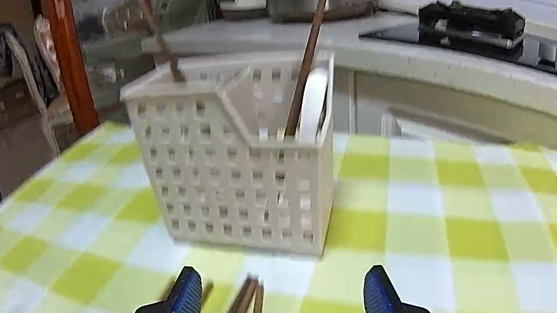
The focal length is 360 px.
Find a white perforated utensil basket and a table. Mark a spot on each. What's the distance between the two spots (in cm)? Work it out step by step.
White perforated utensil basket: pixel (237, 175), depth: about 26.3 cm
Table: pixel (539, 269), depth: about 24.4 cm
Offset across the image: about 26.6 cm
Depth offset = 26.3 - 24.4 = 1.9 cm
Total distance = sqrt(offset across the image^2 + depth offset^2) = sqrt(26.6^2 + 1.9^2) = 26.7 cm
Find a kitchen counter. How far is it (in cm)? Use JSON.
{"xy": [482, 61], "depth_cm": 45.8}
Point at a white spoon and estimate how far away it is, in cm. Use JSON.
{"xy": [315, 106], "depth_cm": 26.9}
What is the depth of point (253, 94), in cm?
29.9
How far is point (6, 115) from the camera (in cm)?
382.2
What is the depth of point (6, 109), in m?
4.109
